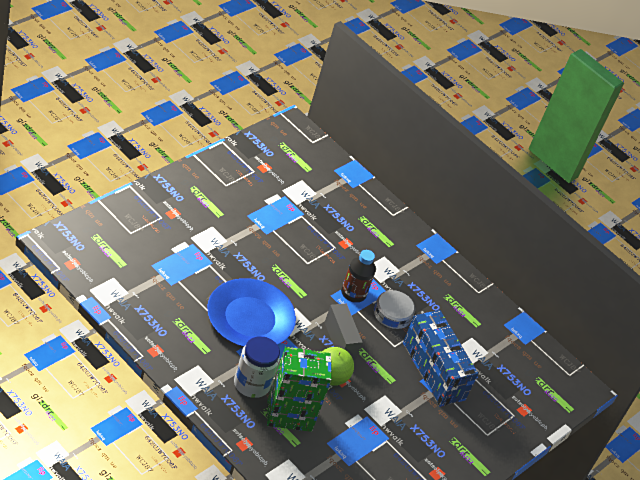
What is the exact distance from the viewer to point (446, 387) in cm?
306.9

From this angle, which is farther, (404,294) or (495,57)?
(495,57)

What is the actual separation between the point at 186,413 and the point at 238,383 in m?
0.122

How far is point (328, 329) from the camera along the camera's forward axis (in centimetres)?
317.7

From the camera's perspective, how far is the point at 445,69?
521.9 cm

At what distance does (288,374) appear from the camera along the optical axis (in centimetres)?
286.0

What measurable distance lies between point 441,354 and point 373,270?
0.805 feet

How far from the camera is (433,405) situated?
122.39 inches

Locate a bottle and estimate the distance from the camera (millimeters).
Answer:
(359, 277), 3195 millimeters

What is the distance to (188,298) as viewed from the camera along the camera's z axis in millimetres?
3156

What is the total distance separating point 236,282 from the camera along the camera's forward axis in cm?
319.5

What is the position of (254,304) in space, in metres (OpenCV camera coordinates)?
(-0.137, 0.135, 3.180)

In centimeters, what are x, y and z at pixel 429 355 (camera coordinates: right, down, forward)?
(22.4, 23.7, 311.0)

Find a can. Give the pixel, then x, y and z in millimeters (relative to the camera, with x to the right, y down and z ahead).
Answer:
(394,309), at (158, 147, 3216)

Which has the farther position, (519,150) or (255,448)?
(519,150)

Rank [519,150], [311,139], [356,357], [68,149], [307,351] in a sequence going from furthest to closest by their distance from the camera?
[519,150], [68,149], [311,139], [356,357], [307,351]

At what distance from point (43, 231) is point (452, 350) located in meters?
0.891

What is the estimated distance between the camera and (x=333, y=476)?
2.934 metres

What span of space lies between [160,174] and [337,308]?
0.539 meters
